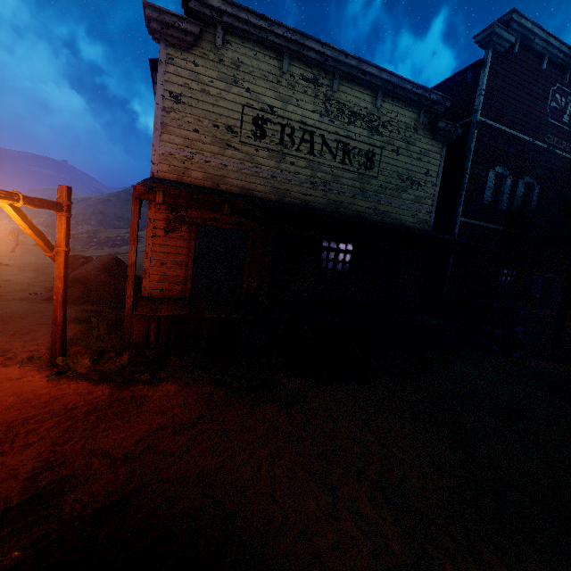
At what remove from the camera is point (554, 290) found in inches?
599

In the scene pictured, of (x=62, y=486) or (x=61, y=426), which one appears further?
(x=61, y=426)

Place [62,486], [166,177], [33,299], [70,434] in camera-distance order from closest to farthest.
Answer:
[62,486] < [70,434] < [166,177] < [33,299]

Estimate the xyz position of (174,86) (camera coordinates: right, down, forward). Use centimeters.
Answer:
(-292, -522, 751)

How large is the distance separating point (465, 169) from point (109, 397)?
46.1 ft

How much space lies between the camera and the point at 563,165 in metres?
13.8

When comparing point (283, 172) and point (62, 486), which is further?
point (283, 172)

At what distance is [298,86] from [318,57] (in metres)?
1.01

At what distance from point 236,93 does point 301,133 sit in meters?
2.15

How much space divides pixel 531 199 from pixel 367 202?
9155 mm

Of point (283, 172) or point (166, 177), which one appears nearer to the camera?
point (166, 177)

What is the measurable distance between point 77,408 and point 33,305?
23.4ft

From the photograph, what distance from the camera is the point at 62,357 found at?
5191mm

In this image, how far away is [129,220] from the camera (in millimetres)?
40344

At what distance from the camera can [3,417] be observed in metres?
3.91

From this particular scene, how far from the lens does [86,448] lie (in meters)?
3.55

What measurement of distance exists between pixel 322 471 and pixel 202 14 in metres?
10.4

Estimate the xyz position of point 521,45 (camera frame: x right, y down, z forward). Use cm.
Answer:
(966, -984, 1169)

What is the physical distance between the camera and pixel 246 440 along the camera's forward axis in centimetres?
406

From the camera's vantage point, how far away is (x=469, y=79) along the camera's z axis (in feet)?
38.3

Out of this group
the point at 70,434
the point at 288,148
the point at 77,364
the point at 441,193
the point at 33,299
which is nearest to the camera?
the point at 70,434

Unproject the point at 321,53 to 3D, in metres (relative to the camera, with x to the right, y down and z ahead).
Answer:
(1.08, -6.91, 8.52)

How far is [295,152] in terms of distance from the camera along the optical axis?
8.93 m
